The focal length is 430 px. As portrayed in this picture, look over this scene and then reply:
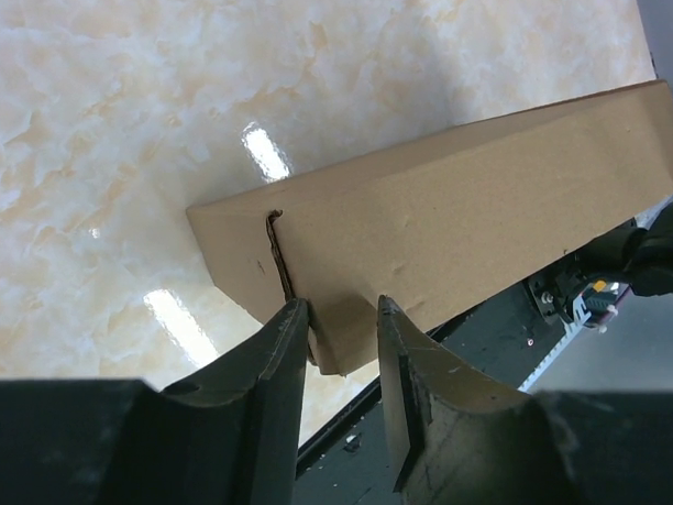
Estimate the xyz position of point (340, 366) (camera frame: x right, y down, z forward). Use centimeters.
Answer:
(0.1, 3.9, 14.7)

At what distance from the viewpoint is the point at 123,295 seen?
29.5cm

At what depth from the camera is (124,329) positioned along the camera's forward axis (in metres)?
0.297

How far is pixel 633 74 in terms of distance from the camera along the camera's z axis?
53.3 centimetres

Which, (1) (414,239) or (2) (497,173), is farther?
(2) (497,173)

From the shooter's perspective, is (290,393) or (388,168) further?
(388,168)

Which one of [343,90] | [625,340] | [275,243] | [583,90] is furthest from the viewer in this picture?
[625,340]

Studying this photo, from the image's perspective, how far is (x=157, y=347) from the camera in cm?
30.8

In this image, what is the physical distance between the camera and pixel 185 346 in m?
0.316

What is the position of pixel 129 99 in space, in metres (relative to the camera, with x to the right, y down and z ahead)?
(-0.139, -0.102, 0.286)

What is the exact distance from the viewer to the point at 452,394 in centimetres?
7.0

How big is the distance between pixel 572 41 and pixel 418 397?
0.548 meters

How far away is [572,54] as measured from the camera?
0.479 m

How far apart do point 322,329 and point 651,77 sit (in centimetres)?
63.3

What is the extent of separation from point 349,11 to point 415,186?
25.3 cm

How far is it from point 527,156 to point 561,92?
0.356 m

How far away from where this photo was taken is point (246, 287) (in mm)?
213

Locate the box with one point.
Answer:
(476, 208)
